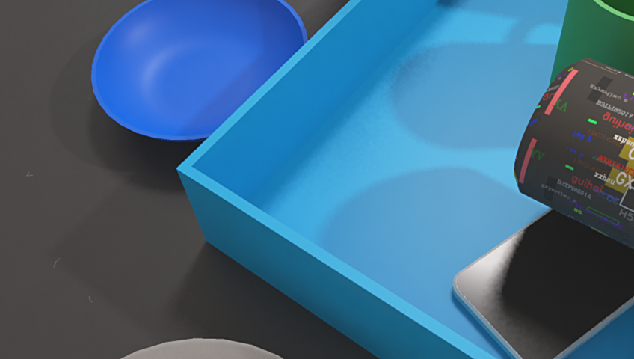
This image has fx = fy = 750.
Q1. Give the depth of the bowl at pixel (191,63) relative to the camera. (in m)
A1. 0.548

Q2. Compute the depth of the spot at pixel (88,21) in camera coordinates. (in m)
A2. 0.592

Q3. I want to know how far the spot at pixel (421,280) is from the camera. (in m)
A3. 0.429

